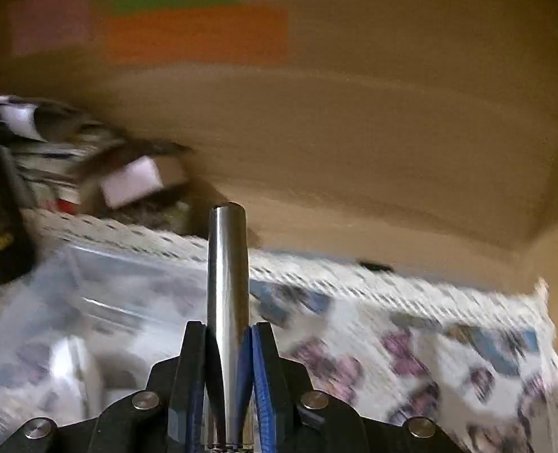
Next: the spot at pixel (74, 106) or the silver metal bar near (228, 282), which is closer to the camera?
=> The silver metal bar near (228, 282), by the look of it.
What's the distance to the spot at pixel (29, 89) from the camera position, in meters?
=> The camera is 0.378 meters from the spot at pixel (29, 89).
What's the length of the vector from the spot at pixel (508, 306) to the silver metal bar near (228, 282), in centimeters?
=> Around 33.1 centimeters, point to point.
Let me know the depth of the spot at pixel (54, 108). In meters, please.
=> Maybe 0.332 meters.
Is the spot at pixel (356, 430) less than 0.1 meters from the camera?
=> Yes
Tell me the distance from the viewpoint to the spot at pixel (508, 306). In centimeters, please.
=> That's 30.9 centimeters.
